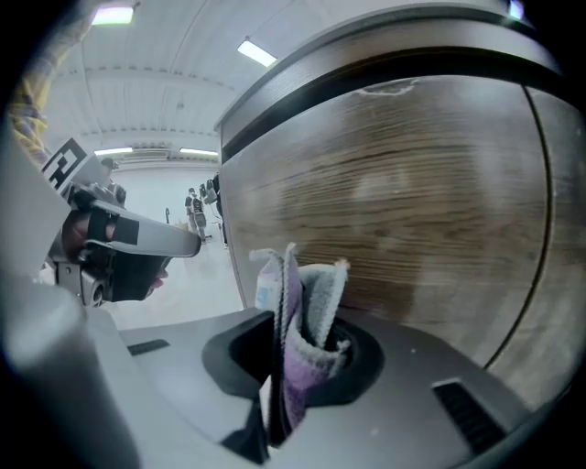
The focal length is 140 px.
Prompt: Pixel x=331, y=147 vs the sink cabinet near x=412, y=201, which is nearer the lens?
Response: The sink cabinet near x=412, y=201.

